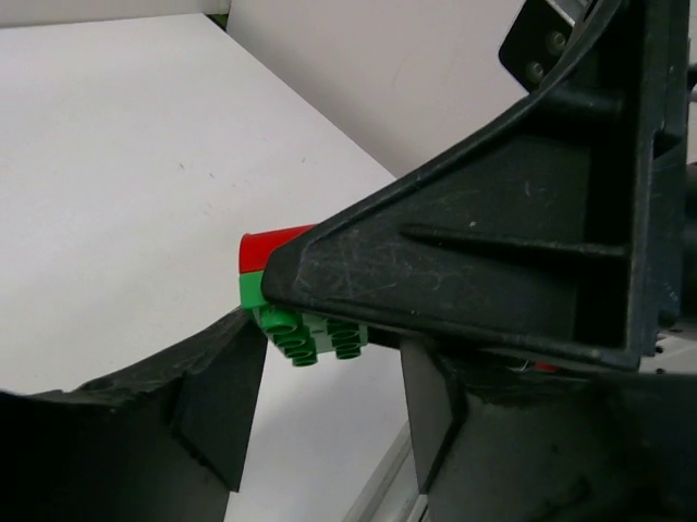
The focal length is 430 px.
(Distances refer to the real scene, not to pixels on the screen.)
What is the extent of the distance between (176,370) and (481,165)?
84mm

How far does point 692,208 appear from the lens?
119mm

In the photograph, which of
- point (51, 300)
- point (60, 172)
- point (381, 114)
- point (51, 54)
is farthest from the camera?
point (381, 114)

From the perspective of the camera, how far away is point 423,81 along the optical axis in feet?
2.152

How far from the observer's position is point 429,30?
0.615m

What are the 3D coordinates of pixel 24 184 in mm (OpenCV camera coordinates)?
(-329, -82, 429)

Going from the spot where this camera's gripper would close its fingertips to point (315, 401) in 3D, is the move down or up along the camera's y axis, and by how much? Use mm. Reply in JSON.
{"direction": "down", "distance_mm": 119}

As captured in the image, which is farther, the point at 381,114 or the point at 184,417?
the point at 381,114

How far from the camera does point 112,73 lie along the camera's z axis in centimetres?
58.0

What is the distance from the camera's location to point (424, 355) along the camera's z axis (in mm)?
104

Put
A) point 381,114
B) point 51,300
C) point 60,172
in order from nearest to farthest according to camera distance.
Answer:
point 51,300 < point 60,172 < point 381,114

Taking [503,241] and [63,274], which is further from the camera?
[63,274]

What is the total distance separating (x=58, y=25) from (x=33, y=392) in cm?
52.7

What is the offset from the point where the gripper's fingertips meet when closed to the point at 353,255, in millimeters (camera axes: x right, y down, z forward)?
(7, -19, -48)

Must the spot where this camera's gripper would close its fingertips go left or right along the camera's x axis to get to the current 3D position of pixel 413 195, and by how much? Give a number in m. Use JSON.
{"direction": "right", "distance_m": 0.022}

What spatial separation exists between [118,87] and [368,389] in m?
0.509

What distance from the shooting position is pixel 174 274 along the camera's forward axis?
440 millimetres

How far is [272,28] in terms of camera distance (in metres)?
0.765

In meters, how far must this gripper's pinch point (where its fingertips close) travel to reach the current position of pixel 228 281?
0.336

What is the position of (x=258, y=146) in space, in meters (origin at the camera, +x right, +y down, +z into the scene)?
(-0.130, -0.171, 0.616)

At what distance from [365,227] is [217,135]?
0.551 m

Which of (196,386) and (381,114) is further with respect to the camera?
(381,114)

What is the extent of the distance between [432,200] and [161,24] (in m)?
0.776

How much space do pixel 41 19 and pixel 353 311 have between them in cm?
71.0

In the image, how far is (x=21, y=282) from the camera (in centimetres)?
37.3

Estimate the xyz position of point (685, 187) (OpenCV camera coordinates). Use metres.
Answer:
(0.087, -0.020, 0.110)

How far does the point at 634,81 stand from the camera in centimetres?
9.9
